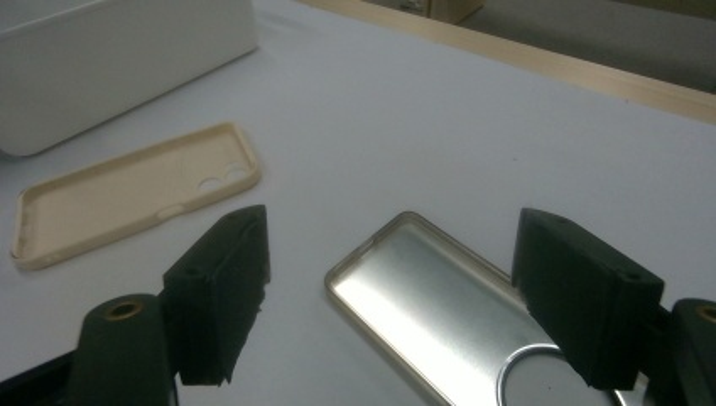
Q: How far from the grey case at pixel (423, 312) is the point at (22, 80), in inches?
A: 13.4 inches
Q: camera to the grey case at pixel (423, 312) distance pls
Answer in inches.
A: 8.1 inches
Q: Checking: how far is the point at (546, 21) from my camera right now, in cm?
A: 197.7 centimeters
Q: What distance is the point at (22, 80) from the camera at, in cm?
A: 28.0 centimeters
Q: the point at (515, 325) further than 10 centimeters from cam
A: Yes
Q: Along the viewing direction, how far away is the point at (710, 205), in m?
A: 0.245 meters
